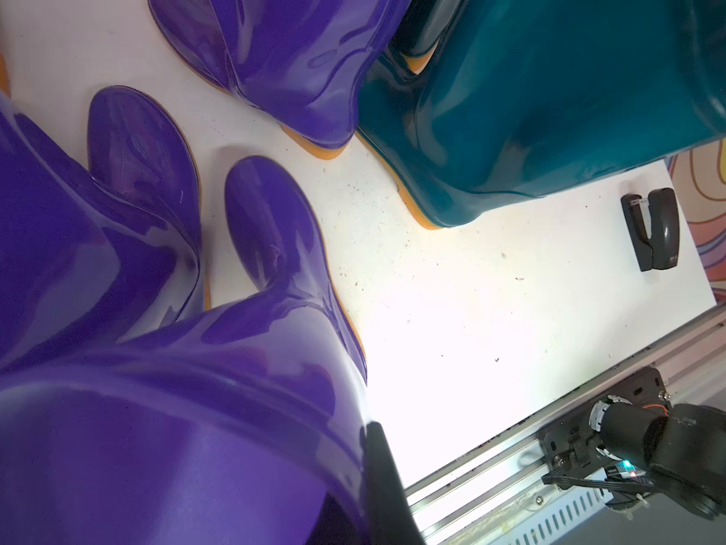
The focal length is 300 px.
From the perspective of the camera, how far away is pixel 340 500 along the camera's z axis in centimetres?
6.5

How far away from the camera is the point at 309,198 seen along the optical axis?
34.6cm

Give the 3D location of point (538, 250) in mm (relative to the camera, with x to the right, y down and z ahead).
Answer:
(232, -28, 402)

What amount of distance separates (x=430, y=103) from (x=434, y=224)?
0.131 m

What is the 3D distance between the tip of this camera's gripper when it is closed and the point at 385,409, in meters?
0.269

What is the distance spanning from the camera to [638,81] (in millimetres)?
147

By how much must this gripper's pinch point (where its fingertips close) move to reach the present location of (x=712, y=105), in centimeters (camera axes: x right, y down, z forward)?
(14.7, -11.5, 3.1)

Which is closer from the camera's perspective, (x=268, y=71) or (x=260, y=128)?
(x=268, y=71)

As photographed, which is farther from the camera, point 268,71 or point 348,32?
point 268,71

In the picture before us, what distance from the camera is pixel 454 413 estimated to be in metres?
0.363

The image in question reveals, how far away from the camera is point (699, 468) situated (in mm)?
270

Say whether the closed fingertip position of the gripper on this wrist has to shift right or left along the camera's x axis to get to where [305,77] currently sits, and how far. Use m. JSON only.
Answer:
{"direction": "left", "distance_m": 0.043}

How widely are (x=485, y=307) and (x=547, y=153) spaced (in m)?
0.218

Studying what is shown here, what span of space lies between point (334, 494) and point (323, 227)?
0.980 feet

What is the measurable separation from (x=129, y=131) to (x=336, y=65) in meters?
0.198

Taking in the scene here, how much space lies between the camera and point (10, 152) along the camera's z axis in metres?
0.110

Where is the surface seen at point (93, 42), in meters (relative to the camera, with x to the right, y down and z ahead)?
(-0.281, -0.224, 0.312)

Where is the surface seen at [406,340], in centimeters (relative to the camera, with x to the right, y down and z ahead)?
(5.1, 7.4, 35.7)

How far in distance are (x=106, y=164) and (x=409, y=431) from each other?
0.389m

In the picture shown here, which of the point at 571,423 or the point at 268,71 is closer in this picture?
the point at 268,71

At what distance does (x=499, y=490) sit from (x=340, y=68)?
446mm

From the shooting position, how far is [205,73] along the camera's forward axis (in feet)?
1.033

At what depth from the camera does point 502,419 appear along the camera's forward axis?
37.5cm

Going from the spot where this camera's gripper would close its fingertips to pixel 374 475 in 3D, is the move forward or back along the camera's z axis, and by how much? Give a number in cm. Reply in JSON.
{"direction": "back", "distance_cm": 2.4}

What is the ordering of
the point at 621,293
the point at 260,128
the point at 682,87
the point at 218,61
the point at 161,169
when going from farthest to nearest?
1. the point at 621,293
2. the point at 260,128
3. the point at 218,61
4. the point at 161,169
5. the point at 682,87

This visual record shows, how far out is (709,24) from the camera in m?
0.123

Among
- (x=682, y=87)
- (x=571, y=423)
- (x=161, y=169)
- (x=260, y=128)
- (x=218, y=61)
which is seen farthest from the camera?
(x=571, y=423)
